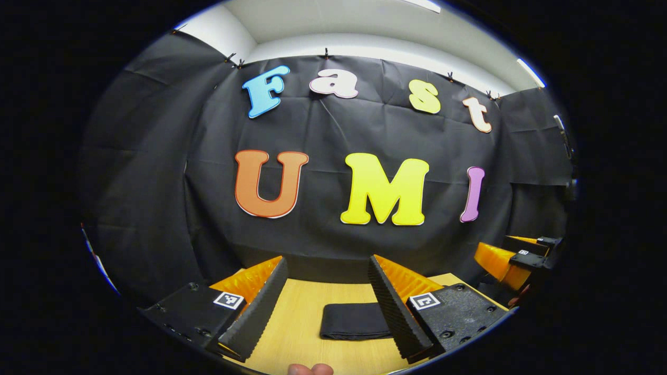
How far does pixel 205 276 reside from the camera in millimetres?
543

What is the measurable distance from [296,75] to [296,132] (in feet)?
1.25

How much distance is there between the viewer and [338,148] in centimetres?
58.9

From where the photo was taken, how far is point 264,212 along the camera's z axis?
0.57 metres

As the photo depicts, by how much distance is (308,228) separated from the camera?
0.57 meters

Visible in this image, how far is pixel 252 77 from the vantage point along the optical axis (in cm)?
62.4

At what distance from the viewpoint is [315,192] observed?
0.58 m

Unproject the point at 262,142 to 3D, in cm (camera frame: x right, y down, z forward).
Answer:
(-27.4, -20.1, 59.4)

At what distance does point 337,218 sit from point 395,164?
1.003ft

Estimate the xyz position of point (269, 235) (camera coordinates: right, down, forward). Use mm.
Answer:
(-234, 199, 565)

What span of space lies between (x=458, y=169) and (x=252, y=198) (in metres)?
0.88

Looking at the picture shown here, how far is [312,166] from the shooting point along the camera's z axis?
58.8cm

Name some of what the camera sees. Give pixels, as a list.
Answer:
- counter (291, 335)
- jeans (355, 320)

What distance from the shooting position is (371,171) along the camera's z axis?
0.58 meters

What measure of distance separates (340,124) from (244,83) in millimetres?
593
